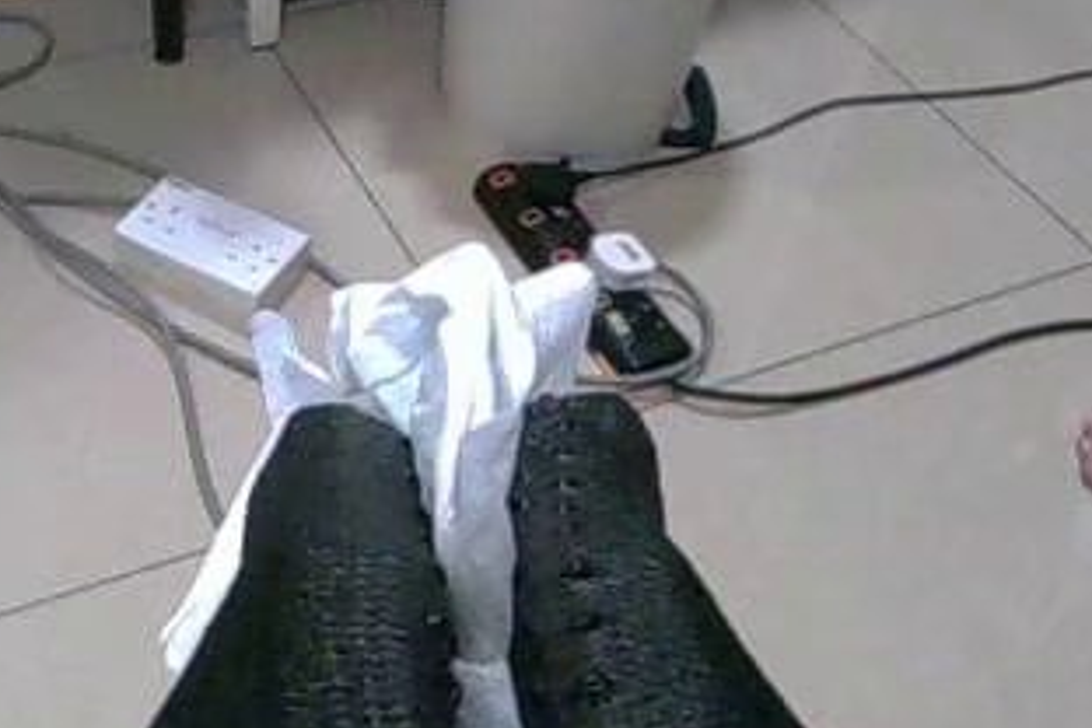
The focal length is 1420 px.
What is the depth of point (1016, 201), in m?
1.237
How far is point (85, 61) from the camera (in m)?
1.290
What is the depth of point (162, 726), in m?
0.066
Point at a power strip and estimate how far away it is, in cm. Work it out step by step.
Pixel: (215, 253)
Edge pixels: (131, 212), (288, 291)
Apparent span = √((288 - 131)² + (291 - 212)²) = 176 px
Physical span ≈ 14.1 cm
Depth = focal length · physical span / apparent span = 1420 · 14.1 / 176 = 113.8 cm
